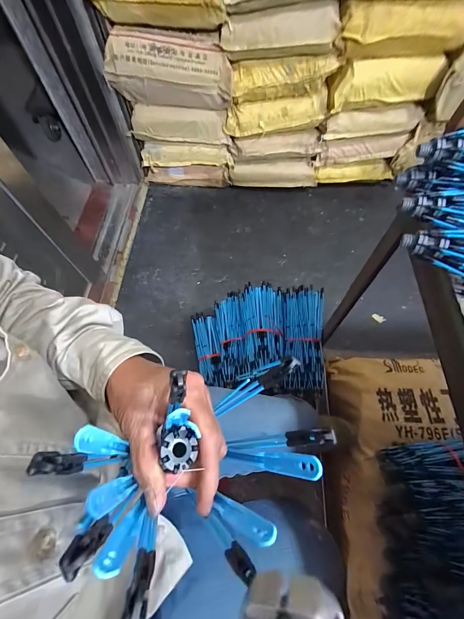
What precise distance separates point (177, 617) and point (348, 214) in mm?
1449

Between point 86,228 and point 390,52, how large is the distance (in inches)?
53.65

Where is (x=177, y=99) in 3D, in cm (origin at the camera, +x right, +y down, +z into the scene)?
(-21.7, -83.5, 110.1)

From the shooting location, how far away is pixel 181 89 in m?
1.07

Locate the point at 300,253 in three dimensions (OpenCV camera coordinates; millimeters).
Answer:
(296, -242, 1206)

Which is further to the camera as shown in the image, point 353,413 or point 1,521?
point 353,413

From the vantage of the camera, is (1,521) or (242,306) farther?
(242,306)

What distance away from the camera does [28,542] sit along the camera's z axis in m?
0.14

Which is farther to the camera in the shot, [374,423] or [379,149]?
[379,149]

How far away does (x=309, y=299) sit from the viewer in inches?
31.02

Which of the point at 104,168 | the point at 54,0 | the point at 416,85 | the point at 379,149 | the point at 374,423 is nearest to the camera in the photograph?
the point at 374,423

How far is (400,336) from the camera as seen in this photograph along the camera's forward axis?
1030 mm

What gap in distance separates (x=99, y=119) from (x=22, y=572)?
1.44 meters

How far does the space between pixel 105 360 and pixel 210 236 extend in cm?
114.5

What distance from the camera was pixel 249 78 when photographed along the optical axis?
106.6cm

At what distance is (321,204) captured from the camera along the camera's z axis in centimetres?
134.1

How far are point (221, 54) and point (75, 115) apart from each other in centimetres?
64.1

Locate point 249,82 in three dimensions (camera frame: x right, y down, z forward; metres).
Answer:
(0.069, -0.880, 1.075)

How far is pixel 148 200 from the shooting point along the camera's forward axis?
4.607 ft

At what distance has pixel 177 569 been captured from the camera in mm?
309

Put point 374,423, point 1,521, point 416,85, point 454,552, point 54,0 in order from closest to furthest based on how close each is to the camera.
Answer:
point 1,521 → point 454,552 → point 374,423 → point 54,0 → point 416,85

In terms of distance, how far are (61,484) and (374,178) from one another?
1606 mm

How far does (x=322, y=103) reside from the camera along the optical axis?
107.6 centimetres
